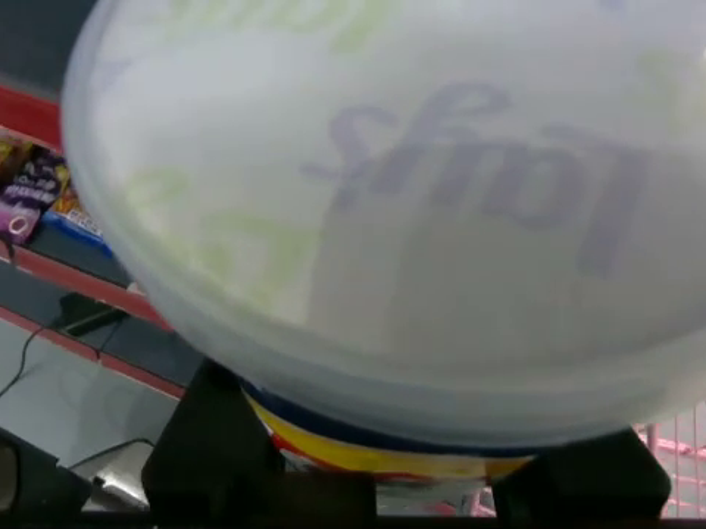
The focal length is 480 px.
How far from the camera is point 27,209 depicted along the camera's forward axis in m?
0.790

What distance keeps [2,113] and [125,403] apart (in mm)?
938

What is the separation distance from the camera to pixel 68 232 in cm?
77.4

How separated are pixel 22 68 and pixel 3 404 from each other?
1115 millimetres

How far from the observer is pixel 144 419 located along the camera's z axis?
1140 mm

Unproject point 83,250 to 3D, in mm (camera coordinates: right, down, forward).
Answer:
(-440, -22, 767)

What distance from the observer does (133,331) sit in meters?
1.129

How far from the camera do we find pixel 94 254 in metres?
0.764

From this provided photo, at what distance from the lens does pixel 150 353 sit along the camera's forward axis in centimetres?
110.6

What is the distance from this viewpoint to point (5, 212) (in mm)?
789

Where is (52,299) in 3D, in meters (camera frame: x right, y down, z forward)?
(-0.740, 0.085, 1.153)

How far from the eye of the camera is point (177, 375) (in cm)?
108.4

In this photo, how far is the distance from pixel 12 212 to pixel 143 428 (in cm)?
60.1

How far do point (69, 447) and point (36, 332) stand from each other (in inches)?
11.31

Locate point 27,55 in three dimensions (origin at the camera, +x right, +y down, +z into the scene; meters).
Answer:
(-0.271, -0.174, 0.388)

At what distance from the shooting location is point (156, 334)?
1.129 m
